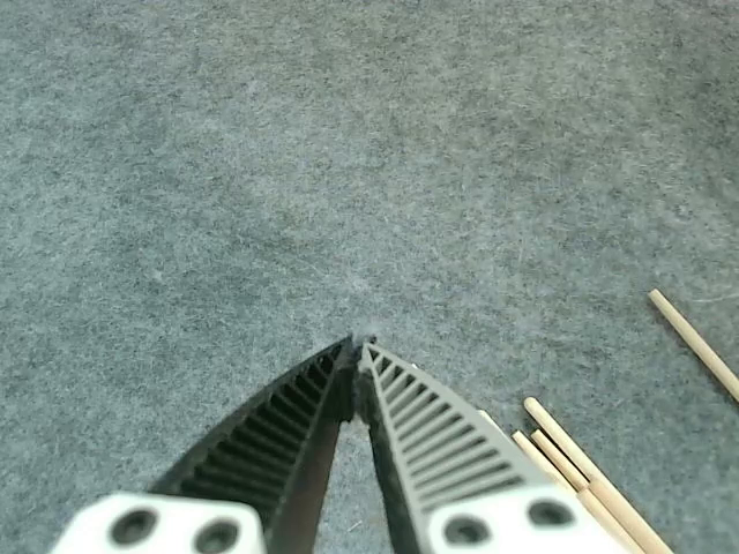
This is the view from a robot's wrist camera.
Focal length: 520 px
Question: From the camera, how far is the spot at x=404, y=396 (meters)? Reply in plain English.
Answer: The spot at x=404, y=396 lies at roughly 0.106 meters from the camera.

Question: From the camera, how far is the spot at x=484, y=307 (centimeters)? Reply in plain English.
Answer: From the lens, the spot at x=484, y=307 is about 22.1 centimeters away.

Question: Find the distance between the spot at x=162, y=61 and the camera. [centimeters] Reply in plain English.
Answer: The z-distance from the camera to the spot at x=162, y=61 is 27.5 centimeters.

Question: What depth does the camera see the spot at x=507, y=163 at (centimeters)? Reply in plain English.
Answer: Looking through the camera, the spot at x=507, y=163 is about 24.8 centimeters away.

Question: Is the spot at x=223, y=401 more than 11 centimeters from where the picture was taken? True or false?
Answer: true

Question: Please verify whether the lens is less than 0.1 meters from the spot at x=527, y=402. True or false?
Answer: false

